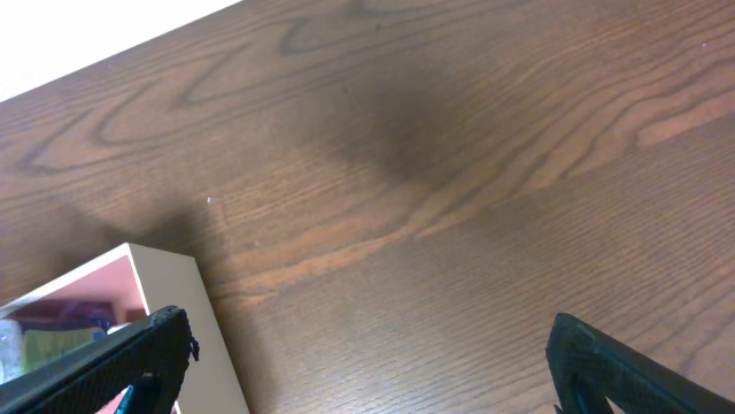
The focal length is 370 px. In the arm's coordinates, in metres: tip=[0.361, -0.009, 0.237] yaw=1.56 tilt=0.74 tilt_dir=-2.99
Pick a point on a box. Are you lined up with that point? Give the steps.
Box: at (141, 277)
Where the gripper would land if lowered straight down: (406, 327)
Gap right in the image: about -0.193 m
Gap up in the image: about 0.035 m
Image right, in the arm's axes = (cos(yaw), sin(yaw)) = (cos(1.56), sin(1.56)) = (0.011, 1.000)
Image up, in the arm's axes = (-sin(yaw), cos(yaw)) = (-1.000, 0.011)
Move = gap right * image right + gap up * image up = -0.193 * (0.011, 1.000) + 0.035 * (-1.000, 0.011) = (-0.037, -0.193) m
Target = tip + move = (0.361, -0.009) + (-0.037, -0.193) = (0.324, -0.202) m
Distance to move = sqrt((-0.037)^2 + (-0.193)^2) = 0.197 m
Lined up (within 0.02 m)? 0.197 >= 0.02, so no
